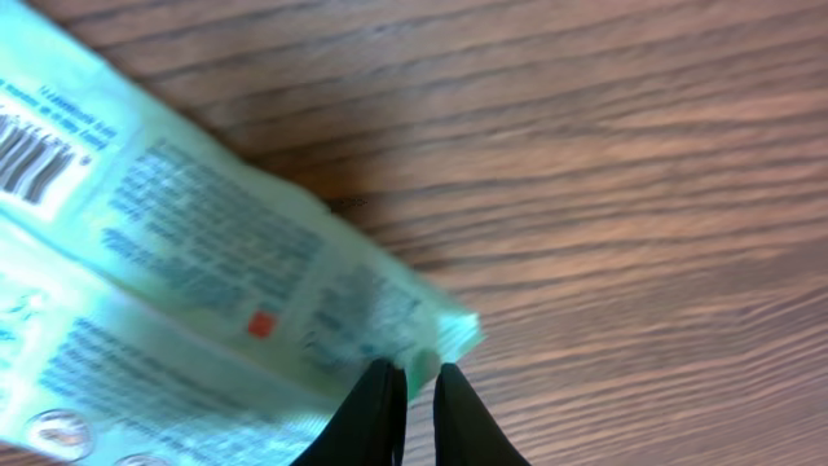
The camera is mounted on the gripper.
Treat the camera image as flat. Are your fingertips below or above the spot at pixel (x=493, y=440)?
above
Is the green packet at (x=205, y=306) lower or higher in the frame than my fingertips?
higher
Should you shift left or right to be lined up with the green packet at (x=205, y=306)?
left
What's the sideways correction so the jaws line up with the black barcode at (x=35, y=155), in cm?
left 7.6 centimetres
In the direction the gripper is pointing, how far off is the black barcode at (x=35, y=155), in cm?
~1.2 centimetres
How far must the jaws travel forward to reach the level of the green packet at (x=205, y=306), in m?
~0.006 metres
